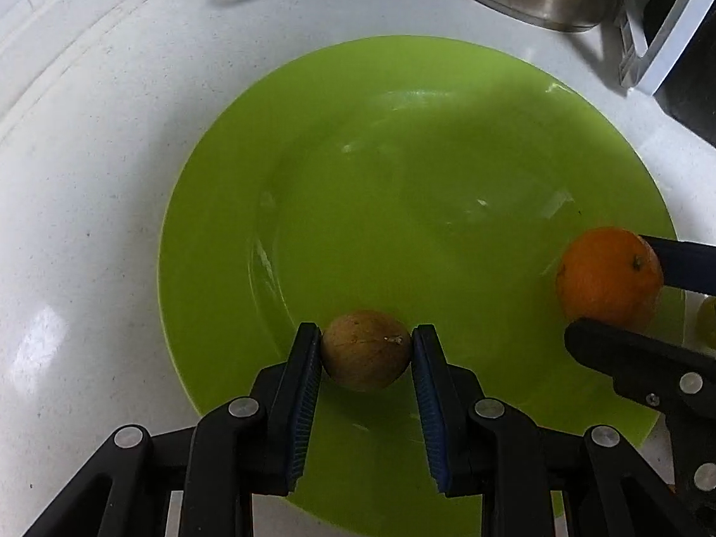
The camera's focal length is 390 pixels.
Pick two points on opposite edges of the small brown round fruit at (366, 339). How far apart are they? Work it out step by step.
Physical size ≈ 2.5 cm
Edges: (366, 309), (366, 392)
Apparent size = 392 - 309 = 83 px
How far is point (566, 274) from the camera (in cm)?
11.8
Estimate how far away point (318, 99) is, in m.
0.170
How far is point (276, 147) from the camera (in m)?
0.159
